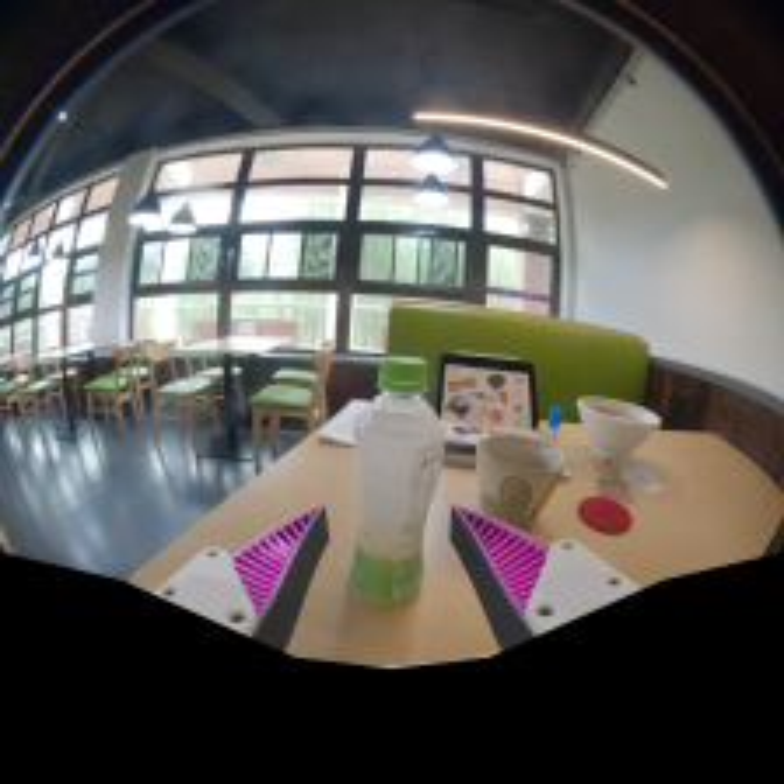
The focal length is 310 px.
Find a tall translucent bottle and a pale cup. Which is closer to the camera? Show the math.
Tall translucent bottle: pixel (397, 442), depth ~ 18.4 cm
Pale cup: pixel (516, 474), depth ~ 28.0 cm
Depths: 18.4 < 28.0
Closer to the camera: tall translucent bottle
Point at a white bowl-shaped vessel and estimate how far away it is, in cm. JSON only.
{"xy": [617, 428], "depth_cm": 42.4}
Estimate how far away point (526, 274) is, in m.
2.979
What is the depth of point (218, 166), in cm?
240.2
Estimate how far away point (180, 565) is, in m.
0.195
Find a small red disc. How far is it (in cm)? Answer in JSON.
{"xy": [600, 512], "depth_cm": 31.7}
